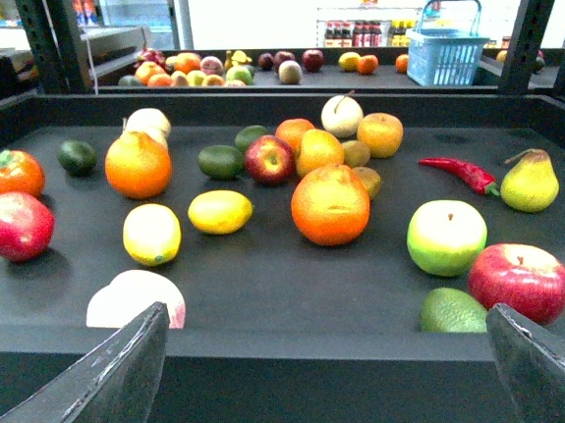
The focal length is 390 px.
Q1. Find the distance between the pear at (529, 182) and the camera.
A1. 0.550 metres

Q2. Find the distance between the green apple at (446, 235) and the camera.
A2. 0.408 metres

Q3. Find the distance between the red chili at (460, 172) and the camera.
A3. 0.665 metres

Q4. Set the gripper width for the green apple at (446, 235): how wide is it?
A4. 0.083 metres

